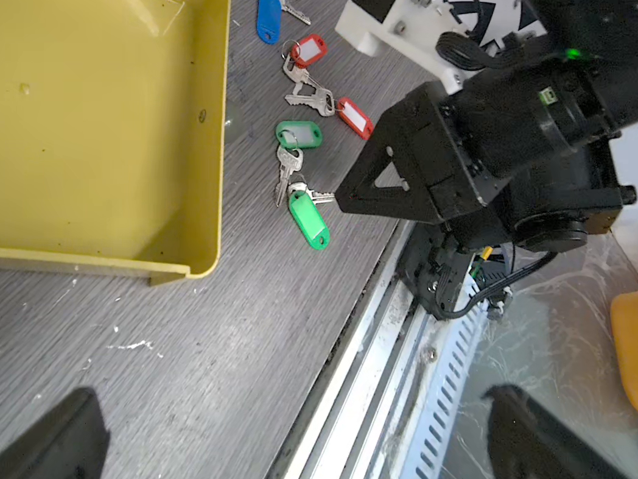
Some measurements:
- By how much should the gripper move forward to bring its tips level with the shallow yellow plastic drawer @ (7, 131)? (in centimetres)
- It's 14.9 centimetres.
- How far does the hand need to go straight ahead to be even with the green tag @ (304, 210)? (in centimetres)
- 21.8 centimetres more.
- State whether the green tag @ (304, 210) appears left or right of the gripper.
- Pretty sure it's right.
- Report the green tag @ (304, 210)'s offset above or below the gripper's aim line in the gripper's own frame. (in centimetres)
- Shift 7.9 centimetres down.
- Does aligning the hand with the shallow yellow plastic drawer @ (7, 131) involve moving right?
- nope
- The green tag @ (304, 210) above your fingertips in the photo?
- Yep.
